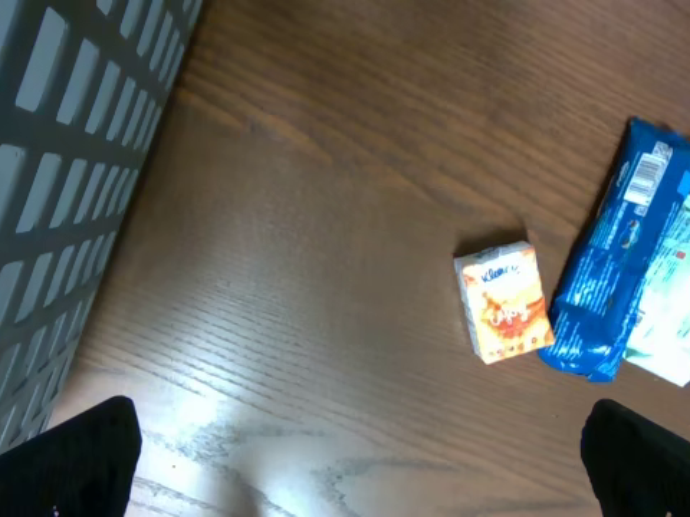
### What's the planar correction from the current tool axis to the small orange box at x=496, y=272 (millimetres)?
right 92 mm and down 72 mm

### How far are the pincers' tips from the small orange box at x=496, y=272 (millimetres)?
237 mm

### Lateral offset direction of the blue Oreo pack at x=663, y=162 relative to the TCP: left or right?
right

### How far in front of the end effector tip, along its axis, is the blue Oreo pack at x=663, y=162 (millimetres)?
244 mm

